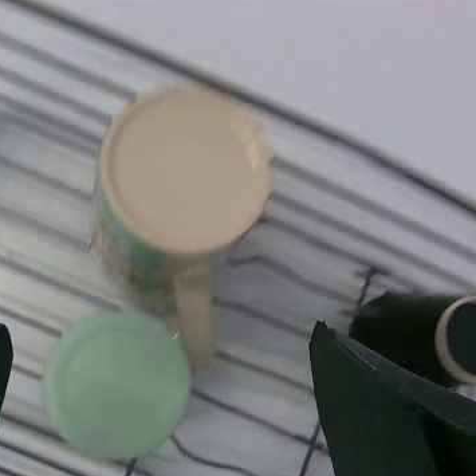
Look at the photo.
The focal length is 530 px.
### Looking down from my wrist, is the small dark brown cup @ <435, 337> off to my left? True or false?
False

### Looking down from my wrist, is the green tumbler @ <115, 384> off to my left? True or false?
True

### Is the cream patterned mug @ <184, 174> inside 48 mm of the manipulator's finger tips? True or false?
False

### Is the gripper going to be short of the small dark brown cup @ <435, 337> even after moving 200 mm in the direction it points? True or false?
False

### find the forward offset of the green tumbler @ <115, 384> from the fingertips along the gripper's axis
19 mm

